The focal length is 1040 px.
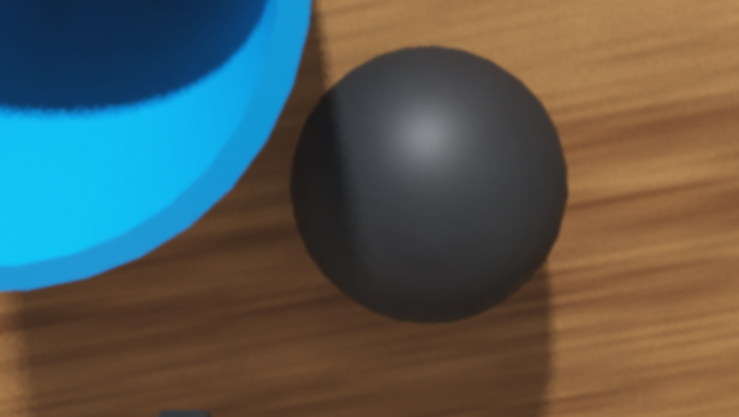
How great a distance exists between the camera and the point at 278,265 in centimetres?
19.4

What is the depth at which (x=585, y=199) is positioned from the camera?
0.185 m

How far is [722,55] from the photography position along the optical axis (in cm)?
17.2

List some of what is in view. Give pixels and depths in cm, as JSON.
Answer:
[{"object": "ball", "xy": [429, 185], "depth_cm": 14.0}]

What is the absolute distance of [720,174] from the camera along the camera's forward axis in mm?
182

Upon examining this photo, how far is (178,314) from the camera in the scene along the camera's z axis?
200mm

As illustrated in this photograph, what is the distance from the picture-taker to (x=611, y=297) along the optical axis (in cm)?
19.4

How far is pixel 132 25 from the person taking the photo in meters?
0.152
